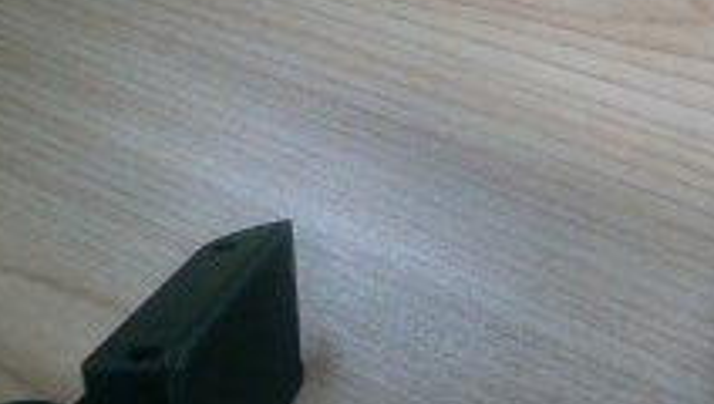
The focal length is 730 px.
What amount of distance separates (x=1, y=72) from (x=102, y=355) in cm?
9.7

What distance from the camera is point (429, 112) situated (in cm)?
12.7

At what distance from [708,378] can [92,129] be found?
10.8 cm

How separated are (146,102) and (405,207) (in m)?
0.051

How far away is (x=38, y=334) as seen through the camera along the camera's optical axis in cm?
11.6

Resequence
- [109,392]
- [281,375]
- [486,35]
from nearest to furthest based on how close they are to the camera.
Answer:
[109,392], [281,375], [486,35]

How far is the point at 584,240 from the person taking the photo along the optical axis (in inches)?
4.34

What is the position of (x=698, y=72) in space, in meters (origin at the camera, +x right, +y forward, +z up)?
(0.061, 0.124, 0.023)

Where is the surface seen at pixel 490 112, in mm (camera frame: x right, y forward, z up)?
(23, 126, 15)

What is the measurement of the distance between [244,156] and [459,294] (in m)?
0.044

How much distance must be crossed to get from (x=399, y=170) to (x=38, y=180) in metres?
0.060

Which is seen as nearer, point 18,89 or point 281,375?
point 281,375

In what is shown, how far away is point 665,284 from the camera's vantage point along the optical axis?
105mm

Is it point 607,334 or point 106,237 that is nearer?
point 607,334

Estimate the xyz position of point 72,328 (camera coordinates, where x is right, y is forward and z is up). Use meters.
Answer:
(-0.041, 0.115, -0.019)

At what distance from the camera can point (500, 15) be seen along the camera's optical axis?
0.450 feet

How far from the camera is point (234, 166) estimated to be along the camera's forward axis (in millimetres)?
127

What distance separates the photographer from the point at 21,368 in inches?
4.46

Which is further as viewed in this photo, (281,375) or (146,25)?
(146,25)

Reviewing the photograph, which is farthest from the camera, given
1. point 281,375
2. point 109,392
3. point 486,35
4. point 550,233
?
point 486,35

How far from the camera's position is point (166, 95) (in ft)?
0.450

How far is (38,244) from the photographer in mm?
124

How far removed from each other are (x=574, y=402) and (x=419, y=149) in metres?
0.049
